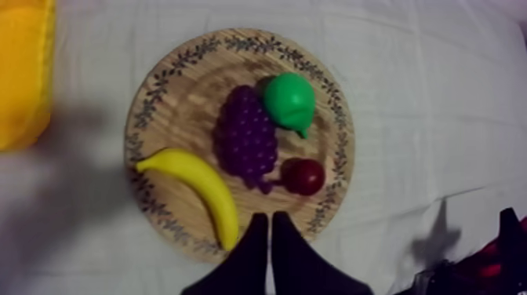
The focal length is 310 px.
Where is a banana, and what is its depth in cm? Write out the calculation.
Position in the image: (172, 161)
Opposite edges: (157, 153), (237, 225)
Size in pixels = √((237 − 157)² + (225 − 153)²) = 108 px
True size ≈ 13.2 cm
Depth = focal length × true size ÷ size in pixels = 310 × 13.2 ÷ 108 = 37.9 cm
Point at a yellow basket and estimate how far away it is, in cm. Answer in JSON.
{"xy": [26, 14], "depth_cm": 29.8}
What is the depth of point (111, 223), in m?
0.349
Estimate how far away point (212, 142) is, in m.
0.396
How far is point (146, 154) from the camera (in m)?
0.360
